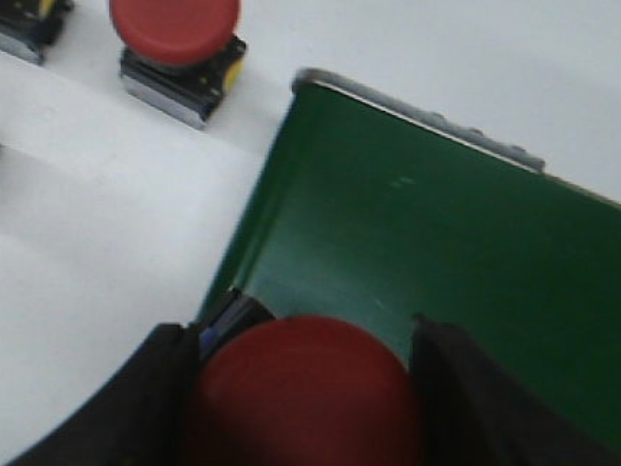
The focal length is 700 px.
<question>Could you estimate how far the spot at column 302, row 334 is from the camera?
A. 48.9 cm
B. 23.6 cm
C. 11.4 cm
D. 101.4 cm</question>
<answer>C</answer>
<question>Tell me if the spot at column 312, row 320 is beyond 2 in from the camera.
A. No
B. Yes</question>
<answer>B</answer>
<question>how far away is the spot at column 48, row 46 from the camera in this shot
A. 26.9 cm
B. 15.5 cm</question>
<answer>A</answer>
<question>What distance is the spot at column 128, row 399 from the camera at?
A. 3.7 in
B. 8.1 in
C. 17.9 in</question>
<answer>A</answer>
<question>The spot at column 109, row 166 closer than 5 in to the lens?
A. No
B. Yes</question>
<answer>A</answer>
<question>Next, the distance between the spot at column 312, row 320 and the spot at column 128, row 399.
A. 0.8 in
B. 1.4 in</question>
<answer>B</answer>
